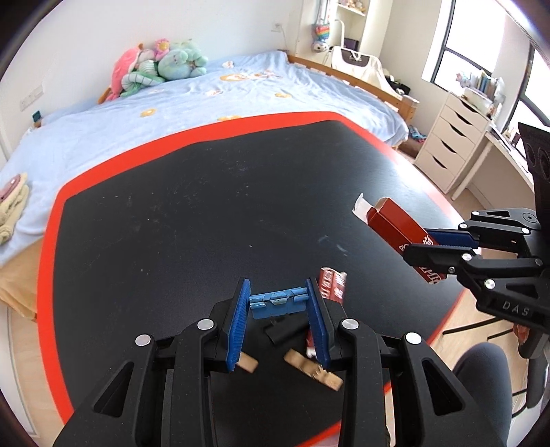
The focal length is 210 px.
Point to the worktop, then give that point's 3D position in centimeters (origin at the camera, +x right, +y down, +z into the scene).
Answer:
[172,224], at (-13.0, -1.1, 23.9)

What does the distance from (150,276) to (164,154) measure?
0.771ft

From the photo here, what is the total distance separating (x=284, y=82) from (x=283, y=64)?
399mm

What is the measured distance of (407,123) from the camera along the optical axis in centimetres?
73.3

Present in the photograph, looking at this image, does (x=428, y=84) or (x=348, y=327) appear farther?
(x=428, y=84)

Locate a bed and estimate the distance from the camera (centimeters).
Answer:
(172,113), 56.5 centimeters

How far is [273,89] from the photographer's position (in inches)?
30.14

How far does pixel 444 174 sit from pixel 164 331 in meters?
1.673

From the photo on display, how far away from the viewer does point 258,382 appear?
15.2 centimetres

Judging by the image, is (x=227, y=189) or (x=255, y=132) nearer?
(x=227, y=189)

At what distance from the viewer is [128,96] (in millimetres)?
724

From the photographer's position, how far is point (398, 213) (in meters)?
0.135

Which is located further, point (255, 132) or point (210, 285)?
point (255, 132)

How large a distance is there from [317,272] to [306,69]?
1340 millimetres

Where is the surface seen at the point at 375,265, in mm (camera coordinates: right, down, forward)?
(117, 39, 233)

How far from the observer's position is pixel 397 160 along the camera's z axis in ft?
1.281

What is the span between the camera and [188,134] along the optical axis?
0.365 meters

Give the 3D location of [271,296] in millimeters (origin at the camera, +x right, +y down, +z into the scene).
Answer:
(-3, 34, 109)

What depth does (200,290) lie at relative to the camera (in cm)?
19.7
